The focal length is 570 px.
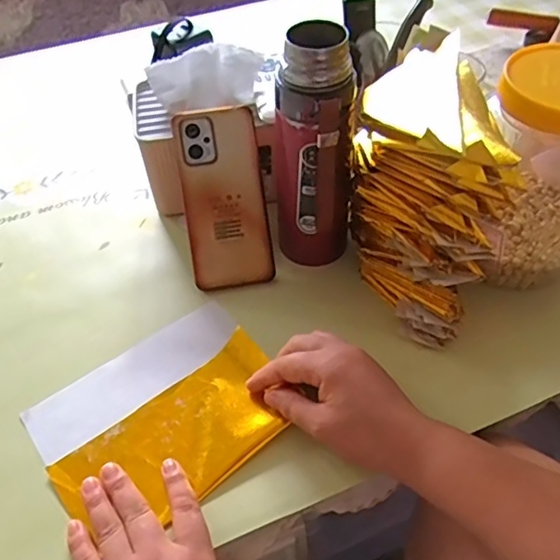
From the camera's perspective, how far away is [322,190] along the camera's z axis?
47.5cm

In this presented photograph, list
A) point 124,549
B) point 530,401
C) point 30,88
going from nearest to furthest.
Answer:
point 124,549 < point 530,401 < point 30,88

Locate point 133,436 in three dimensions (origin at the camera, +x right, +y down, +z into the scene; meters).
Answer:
(-0.115, 0.122, 0.441)

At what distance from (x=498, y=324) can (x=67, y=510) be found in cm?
37.7

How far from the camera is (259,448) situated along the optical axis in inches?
16.68

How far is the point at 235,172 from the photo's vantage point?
0.525m

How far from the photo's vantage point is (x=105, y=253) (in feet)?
1.875

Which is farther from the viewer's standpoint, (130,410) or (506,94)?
(130,410)

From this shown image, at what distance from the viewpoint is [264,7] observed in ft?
3.642

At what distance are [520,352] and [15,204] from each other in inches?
21.19

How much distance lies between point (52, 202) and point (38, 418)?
0.890 ft

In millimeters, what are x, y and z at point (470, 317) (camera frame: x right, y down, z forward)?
(166, 33, 494)

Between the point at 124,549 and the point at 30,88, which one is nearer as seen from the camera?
the point at 124,549

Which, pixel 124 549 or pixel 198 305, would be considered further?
pixel 198 305

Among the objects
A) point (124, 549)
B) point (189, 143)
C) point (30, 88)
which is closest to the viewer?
point (124, 549)

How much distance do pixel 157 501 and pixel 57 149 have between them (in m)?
0.466

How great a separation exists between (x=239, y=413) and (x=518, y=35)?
26.97 inches

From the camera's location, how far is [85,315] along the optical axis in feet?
1.699

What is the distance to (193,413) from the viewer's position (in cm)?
44.9

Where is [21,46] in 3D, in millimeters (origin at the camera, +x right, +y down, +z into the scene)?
(-539, -486, 1177)

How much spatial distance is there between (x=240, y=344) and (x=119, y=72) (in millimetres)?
484

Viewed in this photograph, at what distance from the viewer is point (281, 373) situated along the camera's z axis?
41.8 centimetres

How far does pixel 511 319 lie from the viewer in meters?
0.500
